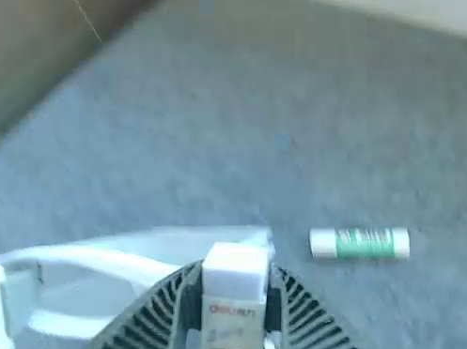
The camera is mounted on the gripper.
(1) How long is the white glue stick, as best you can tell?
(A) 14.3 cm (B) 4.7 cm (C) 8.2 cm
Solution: C
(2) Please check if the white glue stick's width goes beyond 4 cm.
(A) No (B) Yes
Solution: A
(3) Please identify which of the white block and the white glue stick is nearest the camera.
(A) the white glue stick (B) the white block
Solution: B
